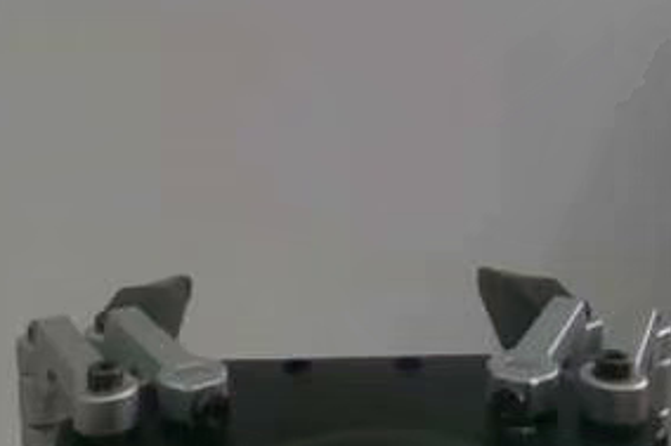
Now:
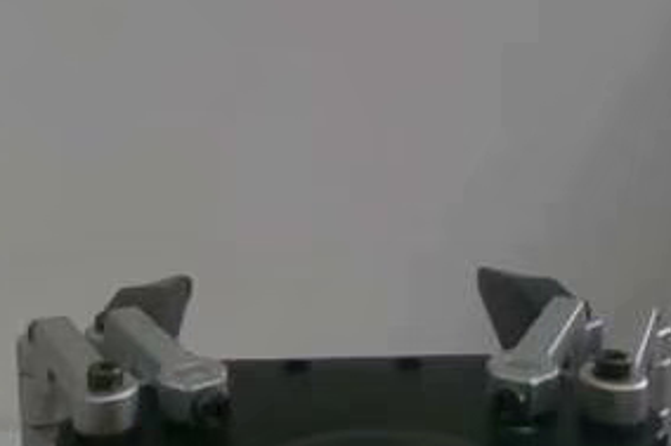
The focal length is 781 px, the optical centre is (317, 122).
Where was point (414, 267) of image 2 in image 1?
[410, 342]
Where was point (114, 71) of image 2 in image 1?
[114, 176]
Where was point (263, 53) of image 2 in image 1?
[253, 147]
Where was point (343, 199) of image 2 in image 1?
[338, 281]
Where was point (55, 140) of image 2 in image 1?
[62, 244]
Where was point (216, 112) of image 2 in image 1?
[212, 206]
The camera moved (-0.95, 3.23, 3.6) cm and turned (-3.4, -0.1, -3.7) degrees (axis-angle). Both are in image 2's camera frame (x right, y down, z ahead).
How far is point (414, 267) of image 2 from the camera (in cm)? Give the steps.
Same point in image 1: (410, 342)
Lens distortion: small
With the camera's turn undone = (410, 342) rotated by (3.4, 0.1, 3.7) degrees = (397, 298)
Shift in y = 298 - 267 = 31 px
Pixels from centre = 298 - 122 = 176 px
Depth = (focal length * move down - pixels from centre * move ahead) / shift = (781 * 3.23 - 176 * 3.6) / 31 = (2522.63 - 633.6) / 31 = 1889.03 / 31 = 60.9 cm
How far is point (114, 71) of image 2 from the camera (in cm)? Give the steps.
Same point in image 1: (114, 176)
Lens distortion: small
With the camera's turn undone = (114, 176) rotated by (3.4, 0.1, 3.7) degrees = (114, 116)
Shift in y = 116 - 71 = 45 px
Pixels from centre = 116 - 122 = -6 px
Depth = (focal length * move down - pixels from centre * move ahead) / shift = (781 * 3.23 - (-6) * 3.6) / 45 = (2522.63 - (-21.6)) / 45 = 2544.23 / 45 = 56.5 cm
